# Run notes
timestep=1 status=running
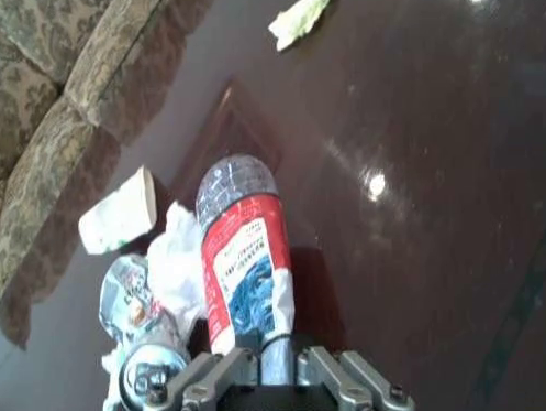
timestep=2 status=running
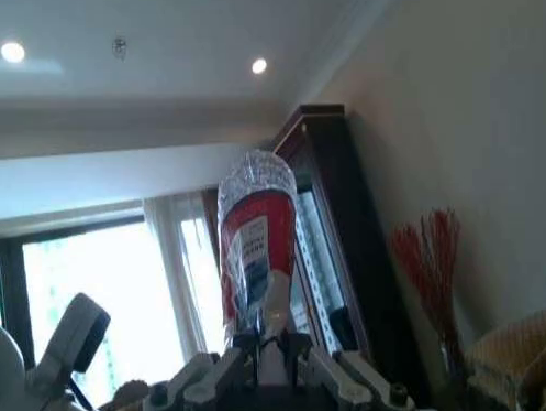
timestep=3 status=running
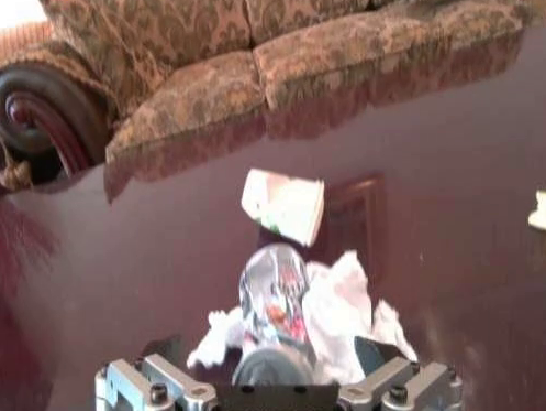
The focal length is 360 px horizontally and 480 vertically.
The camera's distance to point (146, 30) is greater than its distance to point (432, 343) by 125.0 centimeters.
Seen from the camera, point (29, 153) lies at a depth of 111.3 centimeters.
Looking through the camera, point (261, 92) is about 113.0 centimeters away.
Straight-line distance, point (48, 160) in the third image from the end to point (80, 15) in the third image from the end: 61.2 centimeters.
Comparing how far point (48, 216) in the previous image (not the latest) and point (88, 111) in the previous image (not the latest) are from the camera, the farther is point (48, 216) in the previous image (not the latest).
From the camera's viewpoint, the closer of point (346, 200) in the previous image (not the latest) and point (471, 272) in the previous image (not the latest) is point (471, 272) in the previous image (not the latest).
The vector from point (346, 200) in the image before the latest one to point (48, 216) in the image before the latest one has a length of 277.2 centimeters.
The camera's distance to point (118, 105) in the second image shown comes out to 257.2 centimeters.
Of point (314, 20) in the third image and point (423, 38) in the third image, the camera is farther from point (314, 20) in the third image.
